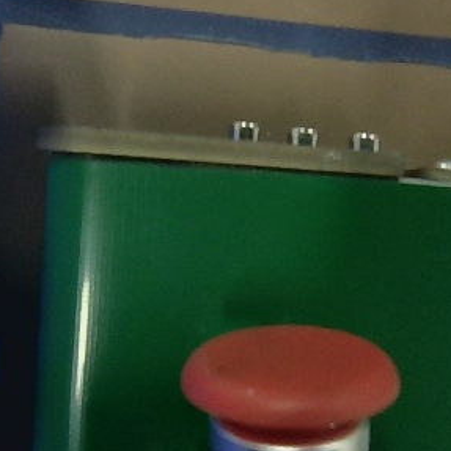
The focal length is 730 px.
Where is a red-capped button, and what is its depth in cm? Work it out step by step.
Location: (291, 382)
Endpoints: (183, 384), (399, 384)
Size in the image = 399 - 183 = 216 px
Real size ≈ 4.1 cm
Depth = focal length * real size / size in the image = 730 * 4.1 / 216 = 13.9 cm
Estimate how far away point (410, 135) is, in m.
0.246
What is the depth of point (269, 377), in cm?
13.4
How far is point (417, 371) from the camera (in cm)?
17.8
